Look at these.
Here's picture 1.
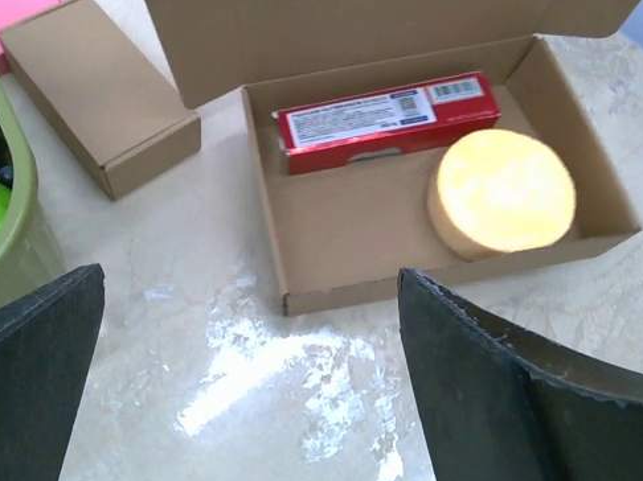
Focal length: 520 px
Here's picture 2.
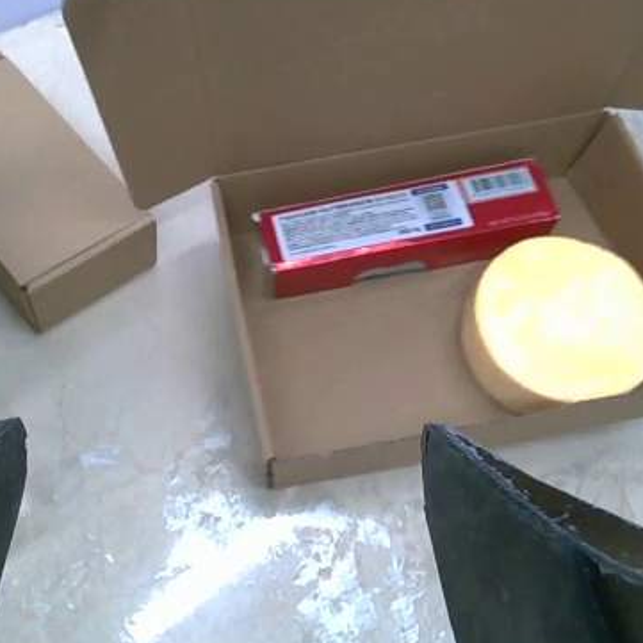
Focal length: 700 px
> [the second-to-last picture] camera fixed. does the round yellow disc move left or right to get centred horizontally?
left
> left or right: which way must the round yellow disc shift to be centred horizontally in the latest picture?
left
